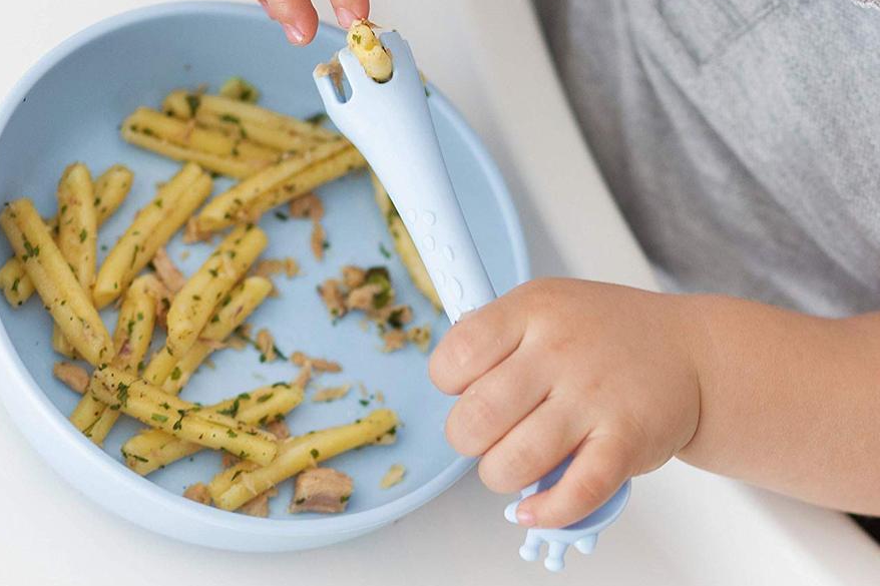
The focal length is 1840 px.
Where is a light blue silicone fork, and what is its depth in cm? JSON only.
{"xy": [438, 232], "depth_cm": 41.2}
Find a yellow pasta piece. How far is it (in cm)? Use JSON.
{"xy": [76, 234], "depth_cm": 44.8}
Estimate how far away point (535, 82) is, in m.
0.502
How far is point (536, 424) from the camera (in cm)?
41.6
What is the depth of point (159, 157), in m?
0.476
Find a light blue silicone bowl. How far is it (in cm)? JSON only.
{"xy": [296, 318], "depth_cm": 47.1}
